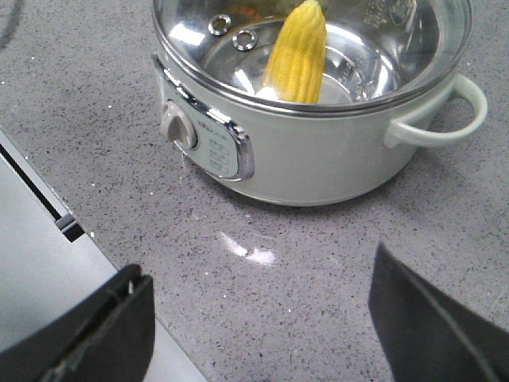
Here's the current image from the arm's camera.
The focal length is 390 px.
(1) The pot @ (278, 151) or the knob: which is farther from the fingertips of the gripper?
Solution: knob
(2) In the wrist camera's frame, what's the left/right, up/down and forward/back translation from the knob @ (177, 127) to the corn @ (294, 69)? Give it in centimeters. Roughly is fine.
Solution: right 9, up 5, forward 2
